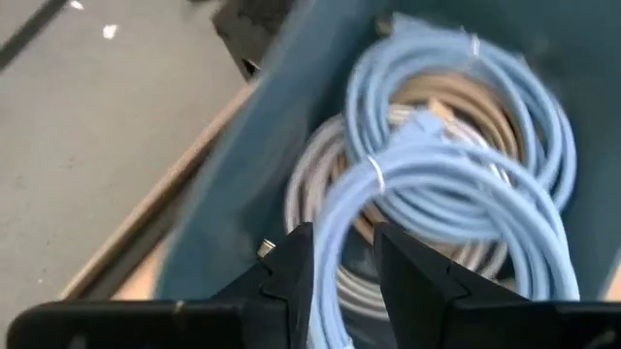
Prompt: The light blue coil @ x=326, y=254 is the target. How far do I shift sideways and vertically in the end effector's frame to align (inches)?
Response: 0.2 inches to the left, 1.0 inches down

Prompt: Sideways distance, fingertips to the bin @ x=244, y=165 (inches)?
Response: 1.6 inches to the left

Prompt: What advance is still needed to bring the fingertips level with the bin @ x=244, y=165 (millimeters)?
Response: 32 millimeters

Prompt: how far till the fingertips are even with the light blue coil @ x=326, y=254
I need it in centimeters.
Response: 2.4 centimeters

